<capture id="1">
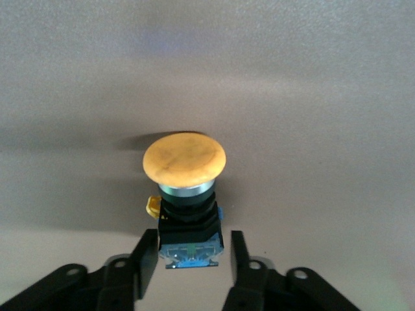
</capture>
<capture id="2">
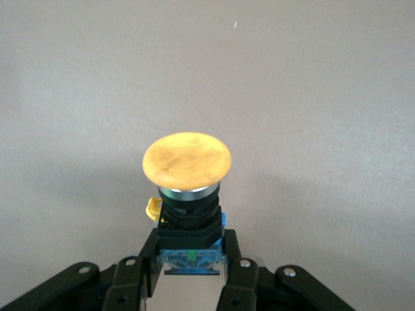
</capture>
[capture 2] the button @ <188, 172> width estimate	0.037 meters
